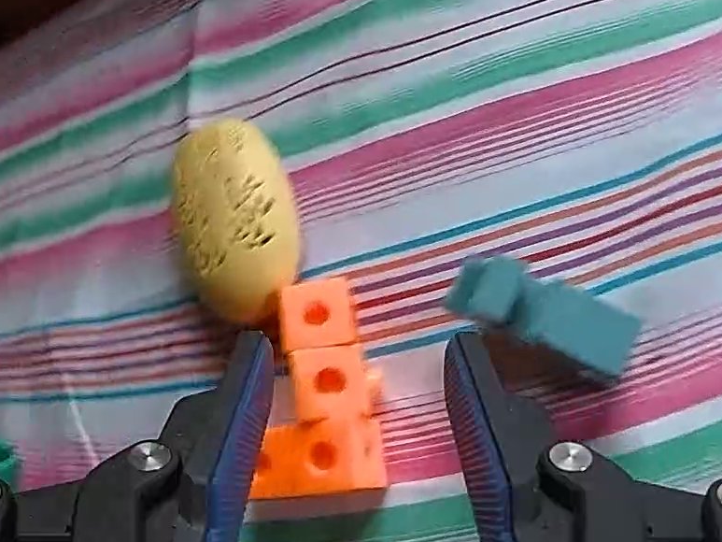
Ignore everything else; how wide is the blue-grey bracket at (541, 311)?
0.6 in.
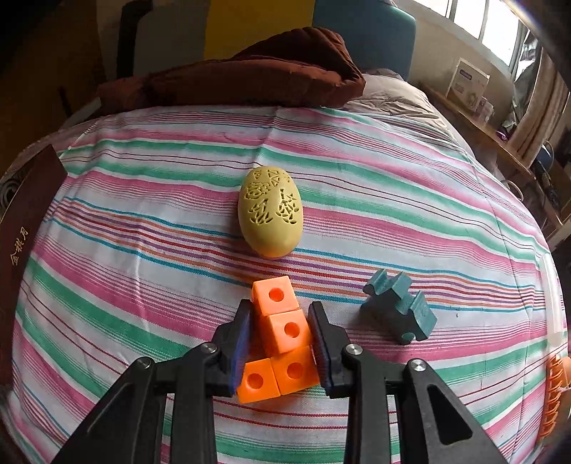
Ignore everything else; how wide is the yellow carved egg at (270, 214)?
1.7 in.
